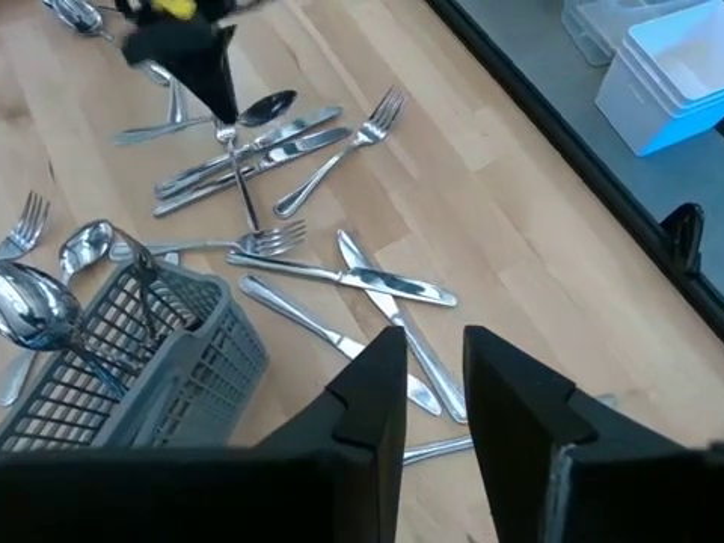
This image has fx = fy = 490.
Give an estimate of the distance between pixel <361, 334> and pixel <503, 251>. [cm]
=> 16.4 centimetres
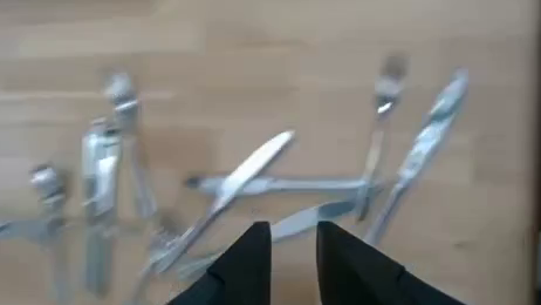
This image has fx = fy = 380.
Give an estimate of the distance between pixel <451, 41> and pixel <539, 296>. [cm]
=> 24.3 centimetres
